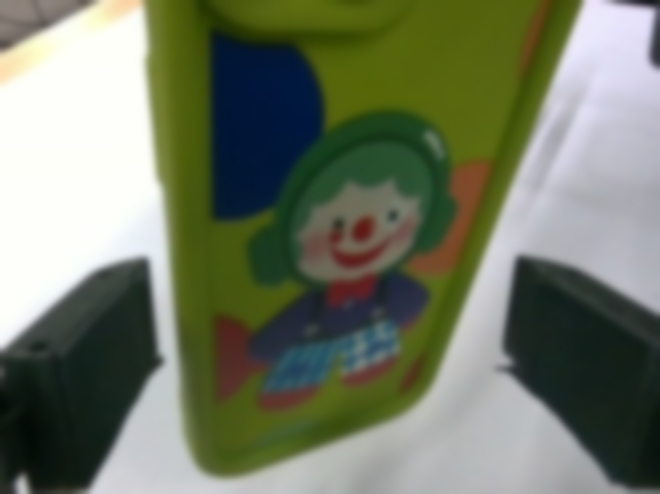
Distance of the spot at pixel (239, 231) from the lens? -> 0.090 m
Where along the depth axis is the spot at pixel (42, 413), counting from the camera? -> 0.060 m
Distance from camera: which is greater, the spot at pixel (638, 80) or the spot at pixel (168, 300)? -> the spot at pixel (638, 80)
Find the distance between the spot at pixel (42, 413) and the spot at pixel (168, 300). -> 0.165 m
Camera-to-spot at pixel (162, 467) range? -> 0.172 m
